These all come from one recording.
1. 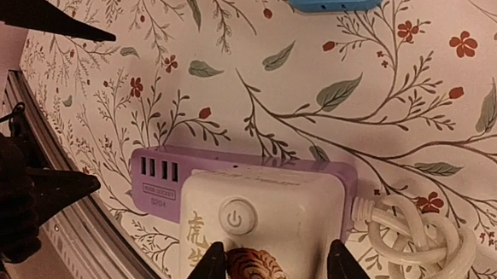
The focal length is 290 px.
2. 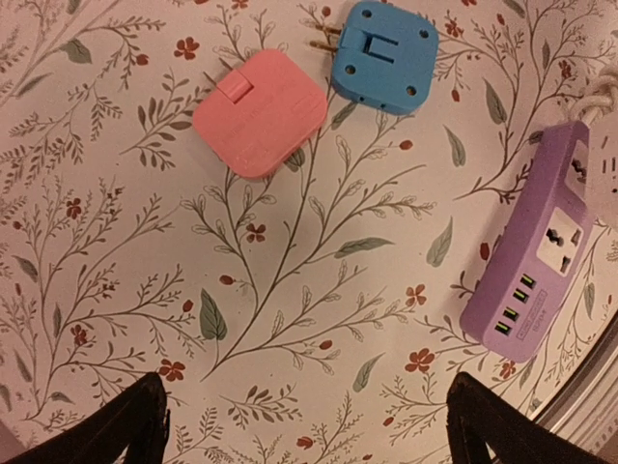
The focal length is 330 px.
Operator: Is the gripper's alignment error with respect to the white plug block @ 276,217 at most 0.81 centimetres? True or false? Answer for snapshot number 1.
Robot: False.
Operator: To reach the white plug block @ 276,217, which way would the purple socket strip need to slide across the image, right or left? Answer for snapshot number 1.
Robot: right
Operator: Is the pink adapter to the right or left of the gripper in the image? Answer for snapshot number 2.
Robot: left
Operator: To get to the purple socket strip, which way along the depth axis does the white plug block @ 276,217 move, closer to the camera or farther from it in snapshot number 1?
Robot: farther
